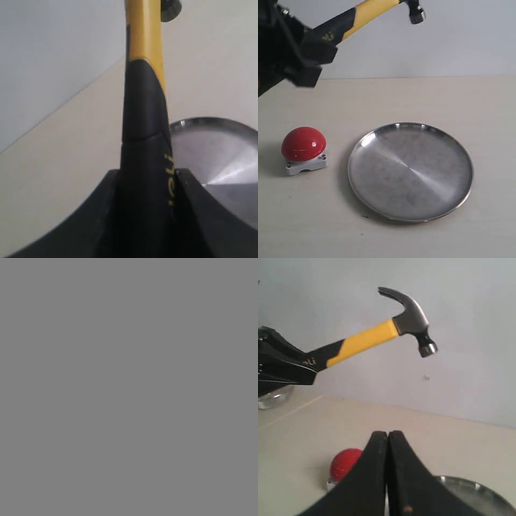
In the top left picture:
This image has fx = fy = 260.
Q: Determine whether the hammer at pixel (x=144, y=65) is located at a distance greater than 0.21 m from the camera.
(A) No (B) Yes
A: (A)
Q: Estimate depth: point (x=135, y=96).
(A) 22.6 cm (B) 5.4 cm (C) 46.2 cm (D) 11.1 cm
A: (D)
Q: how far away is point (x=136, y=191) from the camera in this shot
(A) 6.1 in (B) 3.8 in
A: (B)
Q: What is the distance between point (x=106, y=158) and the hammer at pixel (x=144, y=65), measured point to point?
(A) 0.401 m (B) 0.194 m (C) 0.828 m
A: (A)
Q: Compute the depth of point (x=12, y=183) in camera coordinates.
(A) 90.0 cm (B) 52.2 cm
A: (B)
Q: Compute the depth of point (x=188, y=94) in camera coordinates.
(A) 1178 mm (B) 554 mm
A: (B)
